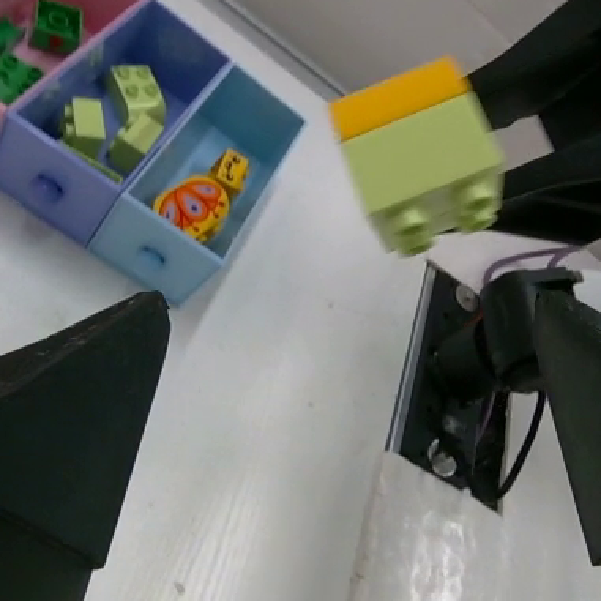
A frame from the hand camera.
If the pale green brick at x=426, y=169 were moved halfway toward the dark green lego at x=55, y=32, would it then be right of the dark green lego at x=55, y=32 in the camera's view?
yes
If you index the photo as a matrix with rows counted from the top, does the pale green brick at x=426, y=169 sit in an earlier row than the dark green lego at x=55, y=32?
no
